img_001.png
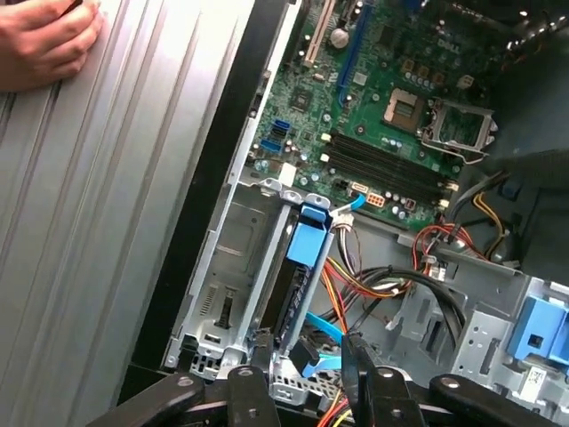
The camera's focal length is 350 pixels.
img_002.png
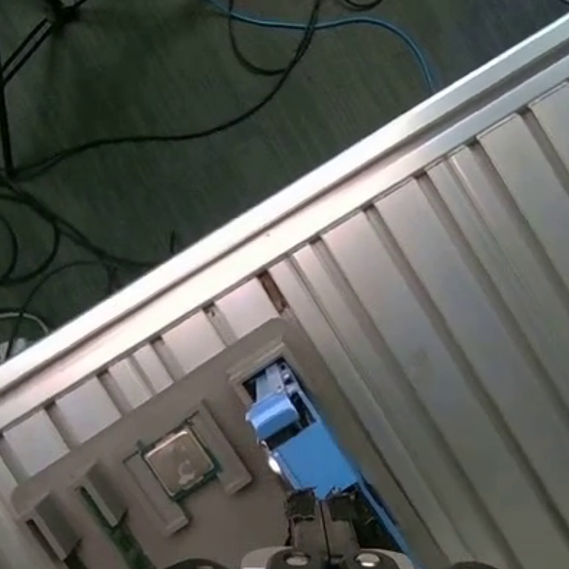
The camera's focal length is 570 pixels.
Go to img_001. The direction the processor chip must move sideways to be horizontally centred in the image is left.
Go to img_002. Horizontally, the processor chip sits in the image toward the left.
